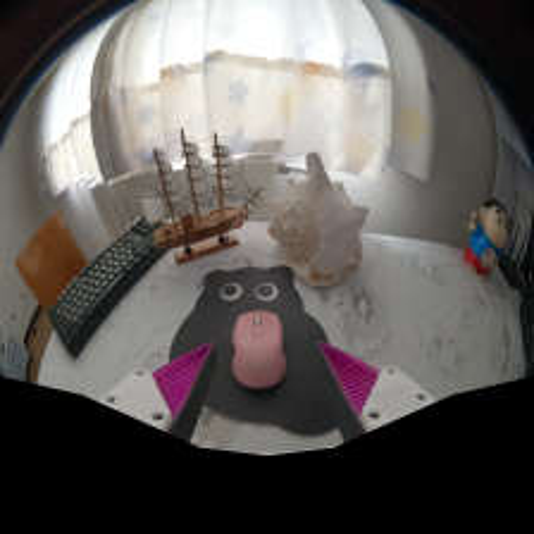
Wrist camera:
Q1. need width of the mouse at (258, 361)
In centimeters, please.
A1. Looks like 5.5 cm.

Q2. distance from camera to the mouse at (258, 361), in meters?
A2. The camera is 0.211 m from the mouse at (258, 361).

